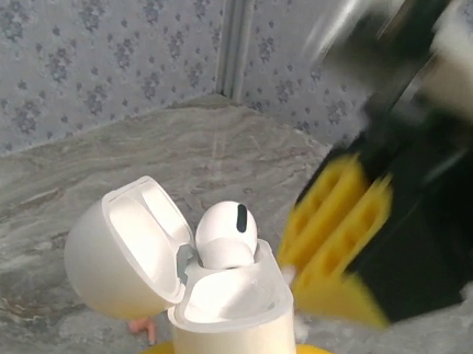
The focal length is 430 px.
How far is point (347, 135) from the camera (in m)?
0.798
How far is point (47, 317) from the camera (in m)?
0.379
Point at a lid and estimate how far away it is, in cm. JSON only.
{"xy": [124, 246], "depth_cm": 6.3}
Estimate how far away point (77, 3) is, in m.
0.589
